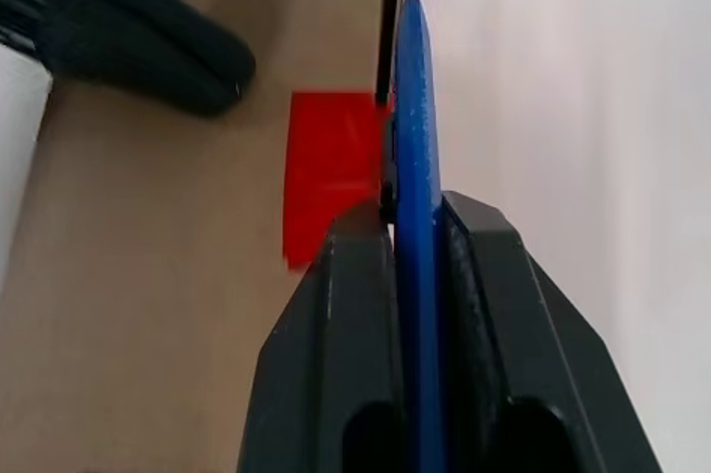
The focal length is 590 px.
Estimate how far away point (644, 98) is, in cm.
22.3
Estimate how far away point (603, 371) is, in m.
0.06
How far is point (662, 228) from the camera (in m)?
0.21
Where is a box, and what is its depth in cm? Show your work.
Location: (148, 286)
Opposite edges: (28, 182), (280, 245)
Size in the image = √((280 − 28)² + (245 − 182)²) = 260 px
Real size ≈ 6.4 cm
Depth = focal length × real size ÷ size in the image = 590 × 6.4 ÷ 260 = 14.5 cm
